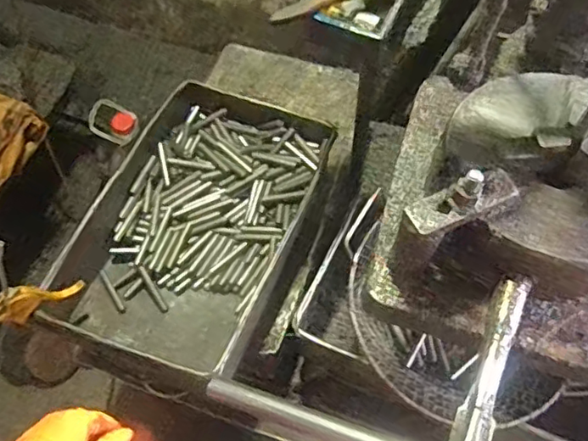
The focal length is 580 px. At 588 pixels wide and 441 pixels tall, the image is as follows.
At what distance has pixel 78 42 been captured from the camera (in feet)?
6.69

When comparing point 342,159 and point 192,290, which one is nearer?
point 192,290

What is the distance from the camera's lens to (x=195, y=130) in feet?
3.30

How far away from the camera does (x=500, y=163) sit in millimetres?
468

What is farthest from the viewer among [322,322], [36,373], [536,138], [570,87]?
[36,373]

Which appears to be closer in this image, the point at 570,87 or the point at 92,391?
the point at 570,87

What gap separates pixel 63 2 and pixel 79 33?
10.7cm

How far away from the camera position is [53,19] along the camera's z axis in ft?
6.56

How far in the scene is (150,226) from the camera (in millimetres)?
925

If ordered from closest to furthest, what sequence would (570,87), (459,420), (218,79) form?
(459,420), (570,87), (218,79)

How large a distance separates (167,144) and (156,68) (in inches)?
45.36

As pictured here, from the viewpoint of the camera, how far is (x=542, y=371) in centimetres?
76.7

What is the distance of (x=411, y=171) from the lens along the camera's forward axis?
1.914 feet

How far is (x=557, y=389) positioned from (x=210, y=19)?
1.54m

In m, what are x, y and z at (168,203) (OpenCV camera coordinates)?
(-0.203, -0.028, 0.947)

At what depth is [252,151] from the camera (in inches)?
37.73

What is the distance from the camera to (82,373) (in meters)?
1.46

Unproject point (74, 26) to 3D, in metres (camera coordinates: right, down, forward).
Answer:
(-0.754, -0.665, 2.011)

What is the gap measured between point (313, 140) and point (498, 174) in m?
0.54

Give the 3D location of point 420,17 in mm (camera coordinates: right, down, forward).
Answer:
(143, -231, 662)

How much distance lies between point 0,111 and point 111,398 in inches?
28.00

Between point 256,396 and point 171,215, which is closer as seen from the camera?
point 256,396

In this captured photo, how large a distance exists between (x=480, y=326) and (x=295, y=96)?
2.406 feet
